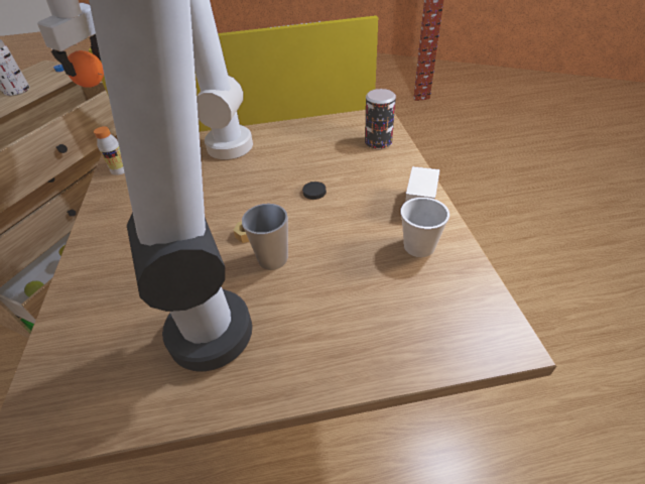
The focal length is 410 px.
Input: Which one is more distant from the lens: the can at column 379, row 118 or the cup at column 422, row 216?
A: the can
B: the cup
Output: A
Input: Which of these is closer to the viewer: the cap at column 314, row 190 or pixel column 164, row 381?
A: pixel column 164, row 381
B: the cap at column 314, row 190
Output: A
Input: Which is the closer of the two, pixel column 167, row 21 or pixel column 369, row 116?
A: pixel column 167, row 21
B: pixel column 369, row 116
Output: A
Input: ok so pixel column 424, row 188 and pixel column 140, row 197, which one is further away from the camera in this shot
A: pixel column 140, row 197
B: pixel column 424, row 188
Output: B
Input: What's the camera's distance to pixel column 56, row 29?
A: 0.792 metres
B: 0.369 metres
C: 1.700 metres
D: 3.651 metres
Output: A
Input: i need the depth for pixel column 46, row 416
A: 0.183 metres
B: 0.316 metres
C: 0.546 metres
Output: C
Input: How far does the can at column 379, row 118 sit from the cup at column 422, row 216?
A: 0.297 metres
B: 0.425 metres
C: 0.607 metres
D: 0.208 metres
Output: A
